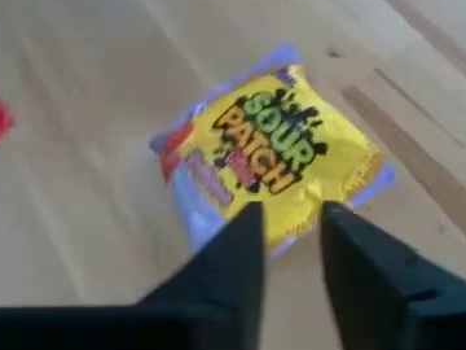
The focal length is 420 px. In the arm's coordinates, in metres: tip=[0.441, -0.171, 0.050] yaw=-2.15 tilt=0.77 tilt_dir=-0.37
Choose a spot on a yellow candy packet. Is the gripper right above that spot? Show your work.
Yellow candy packet: at (263, 145)
Going straight down, the gripper lands at: (310, 242)
Offset right in the image ≈ -0.015 m
Offset up in the image ≈ 0.034 m
Image right, in the arm's axes = (cos(yaw), sin(yaw)) = (cos(-2.15), sin(-2.15)) = (-0.547, -0.837)
Image up, in the arm's axes = (-sin(yaw), cos(yaw)) = (0.837, -0.547)
Move = offset right × image right + offset up × image up = -0.015 × (-0.547, -0.837) + 0.034 × (0.837, -0.547) = (0.037, -0.006) m
Goal = tip + move = (0.441, -0.171) + (0.037, -0.006) = (0.478, -0.177) m
Distance to move = √(0.037² + (-0.006)²) = 0.037 m
Lined up (within 0.02 m)? 0.037 ≥ 0.02, so no
